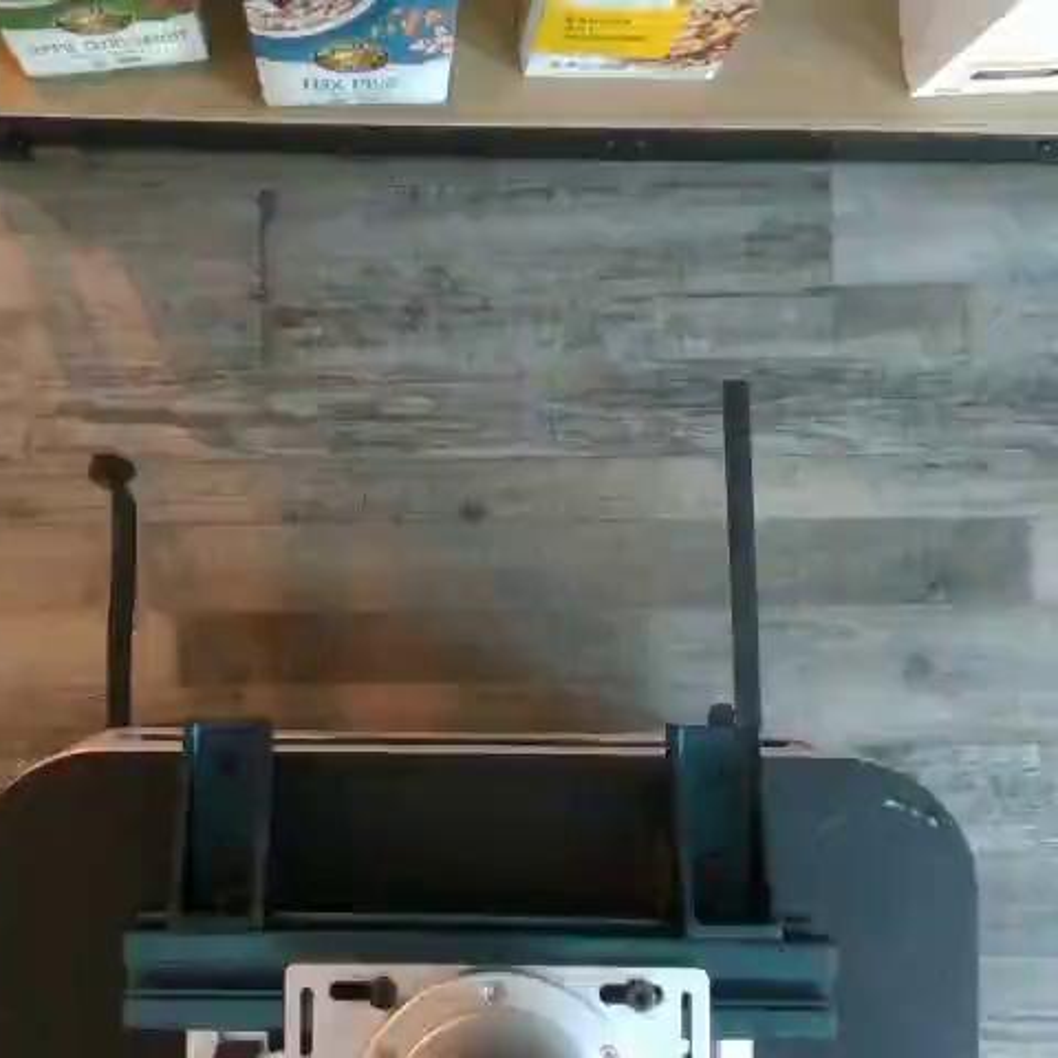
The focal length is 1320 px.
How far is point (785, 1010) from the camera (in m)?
0.58
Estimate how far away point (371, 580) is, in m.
0.99
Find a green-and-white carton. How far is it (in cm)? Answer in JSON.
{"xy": [93, 34], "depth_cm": 85.3}
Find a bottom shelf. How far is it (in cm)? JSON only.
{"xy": [792, 95], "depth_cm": 91.8}
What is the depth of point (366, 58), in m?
0.84
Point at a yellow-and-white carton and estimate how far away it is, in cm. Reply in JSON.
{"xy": [633, 34], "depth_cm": 83.9}
